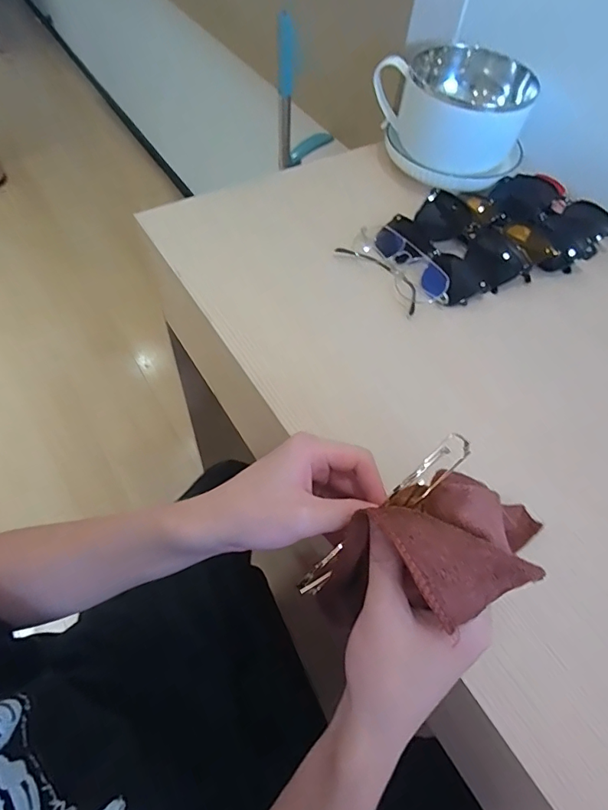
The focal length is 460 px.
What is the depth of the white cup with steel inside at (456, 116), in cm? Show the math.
Endpoints: (373, 89), (540, 89)
Physical size ~ 20.7 cm
Size in the image = 540 - 373 = 167 px
Distance = focal length * physical size / size in the image = 460 * 20.7 / 167 = 57.0 cm
